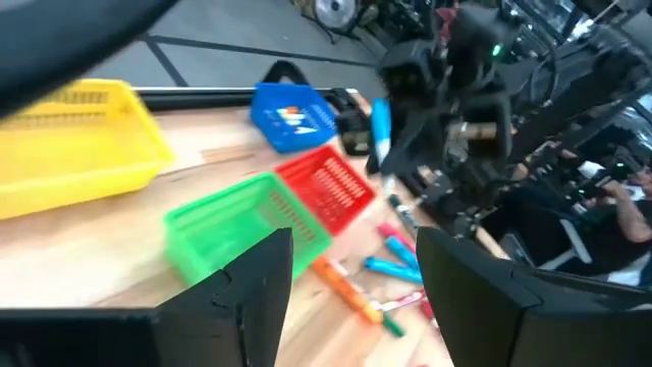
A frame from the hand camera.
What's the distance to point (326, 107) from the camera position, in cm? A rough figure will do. 62 cm
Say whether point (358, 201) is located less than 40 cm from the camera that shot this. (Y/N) N
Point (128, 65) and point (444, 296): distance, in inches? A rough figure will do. 83 in
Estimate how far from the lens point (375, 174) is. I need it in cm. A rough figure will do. 31 cm
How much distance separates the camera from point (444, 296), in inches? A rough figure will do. 3 in
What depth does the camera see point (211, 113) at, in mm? 491 mm
